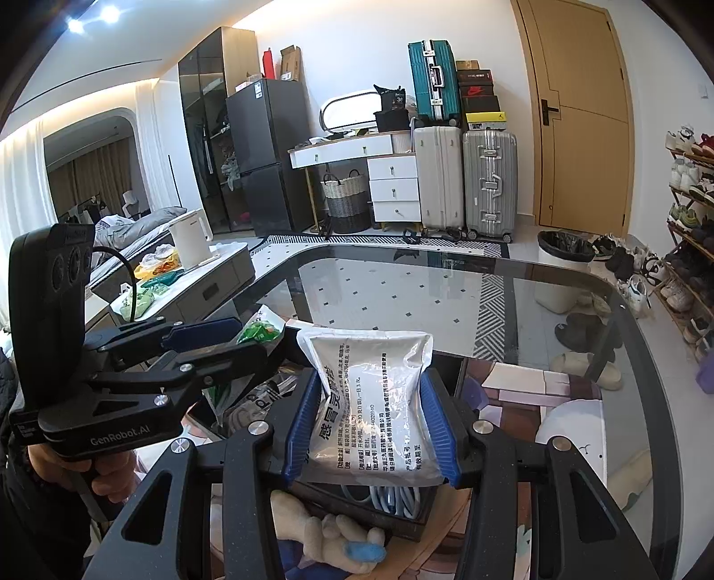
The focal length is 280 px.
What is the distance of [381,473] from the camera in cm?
9.4

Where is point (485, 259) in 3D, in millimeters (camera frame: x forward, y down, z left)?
(493, -95, -222)

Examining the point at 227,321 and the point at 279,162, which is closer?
the point at 227,321

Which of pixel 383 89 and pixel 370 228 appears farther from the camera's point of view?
pixel 370 228

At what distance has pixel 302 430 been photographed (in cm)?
8.5

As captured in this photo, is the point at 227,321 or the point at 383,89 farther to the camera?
the point at 383,89

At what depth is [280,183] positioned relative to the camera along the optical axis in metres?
1.983

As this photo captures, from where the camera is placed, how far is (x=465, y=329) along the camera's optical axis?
0.345 metres

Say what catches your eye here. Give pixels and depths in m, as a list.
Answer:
- plush toy (321,539): 0.125 m

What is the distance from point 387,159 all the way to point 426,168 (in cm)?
28.5

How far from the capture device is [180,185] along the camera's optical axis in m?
2.442

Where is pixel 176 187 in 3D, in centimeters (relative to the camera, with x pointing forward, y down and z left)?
(247.2, -148.8, 237.5)

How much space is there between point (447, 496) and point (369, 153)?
1.912 meters

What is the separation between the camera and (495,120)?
1.290 metres

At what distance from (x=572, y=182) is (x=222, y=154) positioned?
3.197 m

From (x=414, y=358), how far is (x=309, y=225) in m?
2.399

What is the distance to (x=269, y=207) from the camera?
2.174 meters

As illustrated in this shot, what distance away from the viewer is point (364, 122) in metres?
1.833
